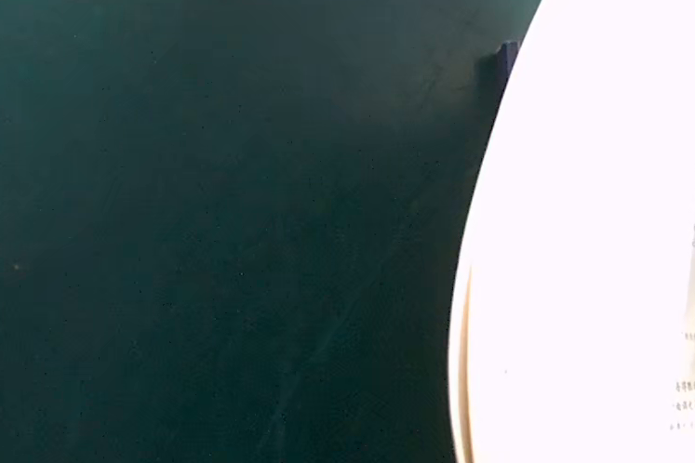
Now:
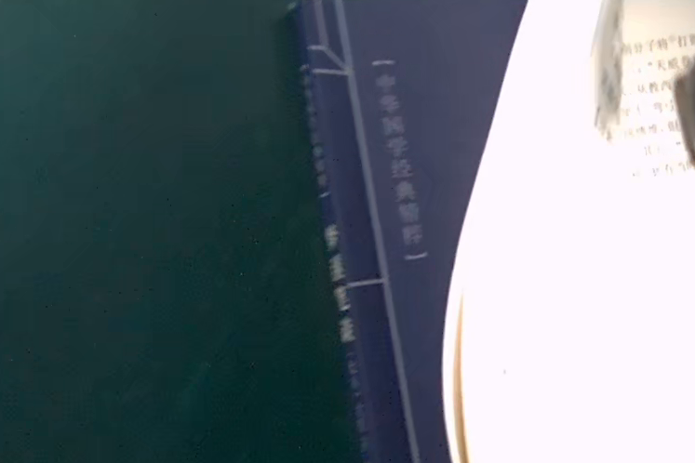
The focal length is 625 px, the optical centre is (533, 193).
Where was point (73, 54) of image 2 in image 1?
[261, 32]
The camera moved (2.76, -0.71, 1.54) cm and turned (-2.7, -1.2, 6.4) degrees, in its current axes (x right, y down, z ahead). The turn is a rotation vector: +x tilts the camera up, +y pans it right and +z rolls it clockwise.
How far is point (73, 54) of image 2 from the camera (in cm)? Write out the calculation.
Match in image 1: (261, 32)
Lens distortion: small, but non-square pixels can throw off triangulation
Depth: about 11.7 cm
